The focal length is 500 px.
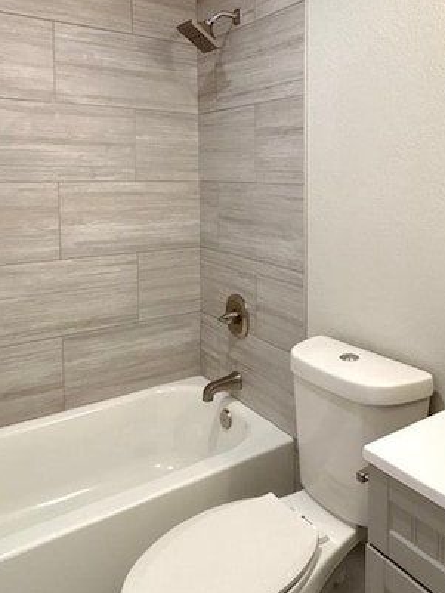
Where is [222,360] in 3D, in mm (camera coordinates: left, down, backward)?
(-22, 264, -2400)

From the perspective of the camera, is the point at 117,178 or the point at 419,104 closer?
the point at 419,104

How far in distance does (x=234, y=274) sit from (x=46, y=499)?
113cm

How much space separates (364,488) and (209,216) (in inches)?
53.5

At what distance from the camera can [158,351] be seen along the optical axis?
2.48m

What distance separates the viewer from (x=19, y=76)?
1.94m

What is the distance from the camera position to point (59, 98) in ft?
6.65

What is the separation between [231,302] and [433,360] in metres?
1.04

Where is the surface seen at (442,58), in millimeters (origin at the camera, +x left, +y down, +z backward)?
(-564, -611, -1138)

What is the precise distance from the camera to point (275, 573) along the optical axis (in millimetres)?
1302

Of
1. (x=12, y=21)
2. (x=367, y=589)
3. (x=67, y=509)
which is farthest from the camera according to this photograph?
(x=67, y=509)

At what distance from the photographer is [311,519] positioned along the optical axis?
1524mm

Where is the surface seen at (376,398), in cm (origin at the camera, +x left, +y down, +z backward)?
(-40, 25, -128)

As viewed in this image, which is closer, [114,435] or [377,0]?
[377,0]

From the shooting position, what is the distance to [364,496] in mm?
1414

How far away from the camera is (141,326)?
2.41 m

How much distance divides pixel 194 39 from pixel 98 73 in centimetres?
42

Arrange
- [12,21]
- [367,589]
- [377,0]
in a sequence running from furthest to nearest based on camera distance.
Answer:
[12,21] → [377,0] → [367,589]

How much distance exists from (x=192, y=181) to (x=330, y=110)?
97 centimetres

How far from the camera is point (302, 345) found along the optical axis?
5.22 ft

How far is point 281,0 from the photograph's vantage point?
166 centimetres

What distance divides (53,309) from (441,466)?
1.71 m

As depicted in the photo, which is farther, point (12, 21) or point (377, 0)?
point (12, 21)
